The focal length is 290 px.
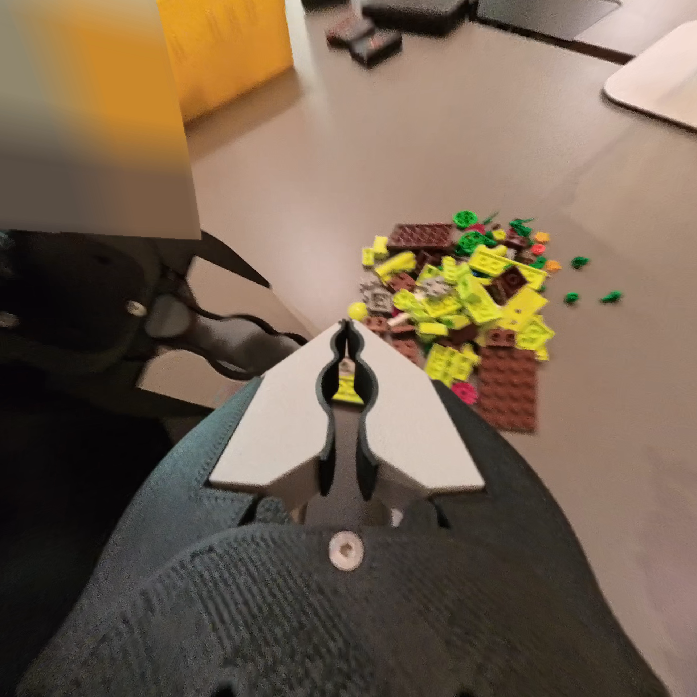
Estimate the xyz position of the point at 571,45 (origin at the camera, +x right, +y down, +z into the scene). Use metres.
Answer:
(0.251, -0.340, 0.328)

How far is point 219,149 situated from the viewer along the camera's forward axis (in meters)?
0.333

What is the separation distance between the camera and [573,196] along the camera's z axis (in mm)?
236

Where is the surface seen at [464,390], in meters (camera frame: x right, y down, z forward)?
(0.072, 0.026, 0.182)

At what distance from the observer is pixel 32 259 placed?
115 mm

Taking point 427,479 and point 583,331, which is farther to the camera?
point 583,331

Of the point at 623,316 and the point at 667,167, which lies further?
the point at 667,167

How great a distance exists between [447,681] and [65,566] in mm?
170

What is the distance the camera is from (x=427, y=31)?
369 mm

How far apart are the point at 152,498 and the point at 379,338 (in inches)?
3.31

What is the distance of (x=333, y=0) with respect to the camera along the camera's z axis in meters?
0.447

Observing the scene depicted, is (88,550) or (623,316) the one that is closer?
(88,550)

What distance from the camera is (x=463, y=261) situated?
0.718 feet

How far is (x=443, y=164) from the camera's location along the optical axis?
273 mm

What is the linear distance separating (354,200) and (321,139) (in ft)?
0.345

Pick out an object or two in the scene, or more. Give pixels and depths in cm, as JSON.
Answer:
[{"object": "yellow box", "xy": [226, 49], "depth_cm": 33.4}, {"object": "white mat", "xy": [656, 75], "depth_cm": 27.5}, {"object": "larger brown plate", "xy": [505, 388], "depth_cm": 17.5}]

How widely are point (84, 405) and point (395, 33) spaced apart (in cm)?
54.0

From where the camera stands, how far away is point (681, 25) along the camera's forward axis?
29.9 centimetres
